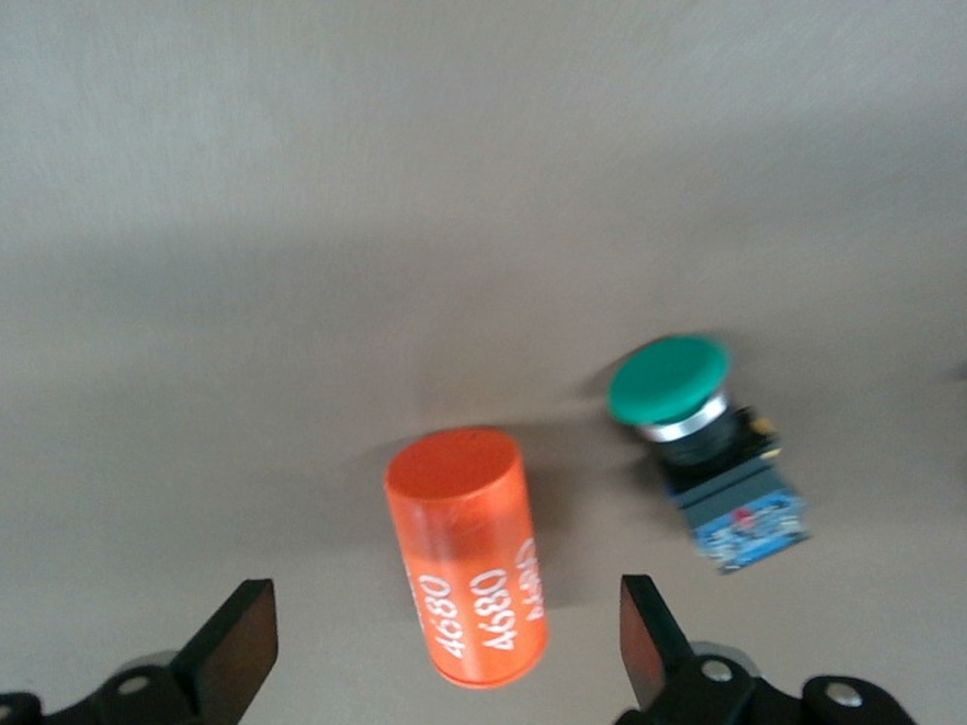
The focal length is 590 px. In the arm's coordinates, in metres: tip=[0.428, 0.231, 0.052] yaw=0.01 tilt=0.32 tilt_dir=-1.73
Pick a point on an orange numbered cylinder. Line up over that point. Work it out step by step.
Orange numbered cylinder: at (466, 556)
Spot straight below the gripper: (458, 539)
Gap right in the image ≈ 0.003 m
Gap up in the image ≈ -0.006 m
Image right, in the arm's axes = (cos(yaw), sin(yaw)) = (cos(0.01), sin(0.01)) = (1.000, 0.010)
Image up, in the arm's axes = (-sin(yaw), cos(yaw)) = (-0.010, 1.000)
Move = gap right × image right + gap up × image up = 0.003 × (1.000, 0.010) + (-0.006) × (-0.010, 1.000) = (0.003, -0.006) m
New position = tip + move = (0.428, 0.231) + (0.003, -0.006) = (0.431, 0.225) m
Length of the move = √(0.003² + (-0.006)²) = 0.007 m
Lined up before moving (within 0.02 m)? 0.007 < 0.02, so yes
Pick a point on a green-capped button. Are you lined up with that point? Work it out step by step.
Green-capped button: at (698, 438)
Spot straight below the gripper: (458, 539)
Gap right in the image ≈ 0.075 m
Gap up in the image ≈ 0.029 m
Image right, in the arm's axes = (cos(yaw), sin(yaw)) = (cos(0.01), sin(0.01)) = (1.000, 0.010)
Image up, in the arm's axes = (-sin(yaw), cos(yaw)) = (-0.010, 1.000)
Move = gap right × image right + gap up × image up = 0.075 × (1.000, 0.010) + 0.029 × (-0.010, 1.000) = (0.075, 0.030) m
New position = tip + move = (0.428, 0.231) + (0.075, 0.030) = (0.503, 0.261) m
Length of the move = √(0.075² + 0.030²) = 0.081 m
Lined up (within 0.02 m)? 0.081 ≥ 0.02, so no
